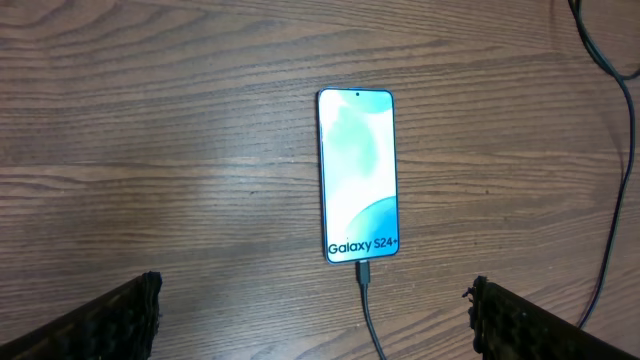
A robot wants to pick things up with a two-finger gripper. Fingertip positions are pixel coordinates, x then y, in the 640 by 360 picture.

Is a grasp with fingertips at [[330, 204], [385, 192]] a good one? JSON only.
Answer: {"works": false, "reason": "too_narrow"}

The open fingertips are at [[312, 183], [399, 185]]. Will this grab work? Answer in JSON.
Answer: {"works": true}

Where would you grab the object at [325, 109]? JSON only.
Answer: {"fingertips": [[312, 192], [399, 186]]}

